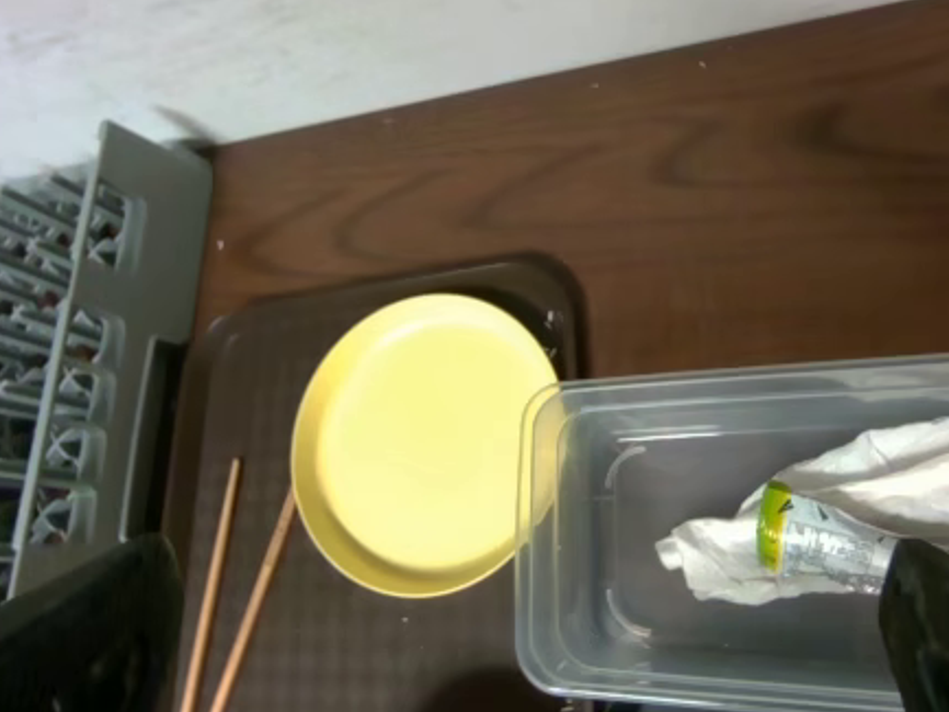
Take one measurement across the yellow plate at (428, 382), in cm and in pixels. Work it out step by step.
Actual size ≈ 18.6 cm
Opposite edges: (379, 589), (451, 296)
Size in pixels = sqrt((451 - 379)^2 + (589 - 296)^2) = 302 px
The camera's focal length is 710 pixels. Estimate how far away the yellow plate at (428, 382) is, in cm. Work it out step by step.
Distance from the camera = focal length * actual size / size in pixels = 710 * 18.6 / 302 = 43.7 cm
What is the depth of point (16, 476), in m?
0.540
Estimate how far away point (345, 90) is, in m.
0.537
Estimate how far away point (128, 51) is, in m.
0.498
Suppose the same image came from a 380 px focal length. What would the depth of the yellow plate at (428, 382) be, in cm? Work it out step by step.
Distance from the camera = focal length * actual size / size in pixels = 380 * 18.6 / 302 = 23.4 cm
